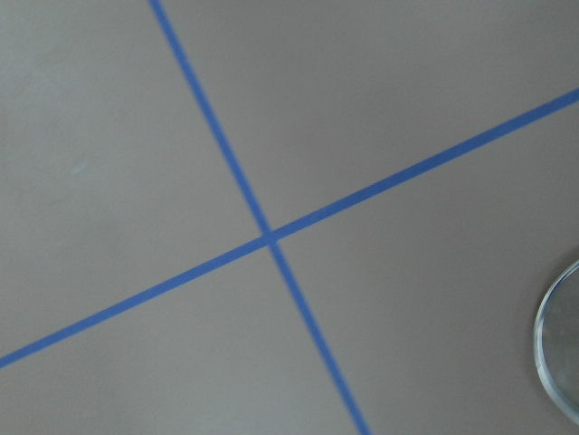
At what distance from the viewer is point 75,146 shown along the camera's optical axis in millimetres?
416

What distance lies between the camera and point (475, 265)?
36.7 cm

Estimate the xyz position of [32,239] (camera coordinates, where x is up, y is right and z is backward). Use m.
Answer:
(-0.021, -0.262, -0.426)

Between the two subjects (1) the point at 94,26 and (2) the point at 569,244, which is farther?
(1) the point at 94,26

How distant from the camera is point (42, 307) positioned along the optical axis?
428 mm

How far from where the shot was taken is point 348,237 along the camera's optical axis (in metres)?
0.382

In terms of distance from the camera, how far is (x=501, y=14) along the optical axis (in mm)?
357

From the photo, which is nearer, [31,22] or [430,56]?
[430,56]

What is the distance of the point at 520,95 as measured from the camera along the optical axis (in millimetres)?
357

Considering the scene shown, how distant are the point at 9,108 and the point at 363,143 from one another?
0.357m

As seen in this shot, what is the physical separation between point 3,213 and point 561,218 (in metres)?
0.531

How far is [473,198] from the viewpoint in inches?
14.38

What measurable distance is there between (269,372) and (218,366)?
1.95 inches

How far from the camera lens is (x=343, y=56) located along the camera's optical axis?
377 mm

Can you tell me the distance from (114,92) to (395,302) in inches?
13.10

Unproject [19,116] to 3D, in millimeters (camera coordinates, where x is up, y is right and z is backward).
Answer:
(104, -274, -424)

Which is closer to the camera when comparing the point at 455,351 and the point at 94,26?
the point at 455,351

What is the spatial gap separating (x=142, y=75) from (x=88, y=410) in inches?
13.30

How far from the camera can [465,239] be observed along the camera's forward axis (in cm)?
36.7

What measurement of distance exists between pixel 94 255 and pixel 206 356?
150 mm

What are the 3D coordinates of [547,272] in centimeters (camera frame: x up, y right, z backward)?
(-4.5, 22.1, -35.9)
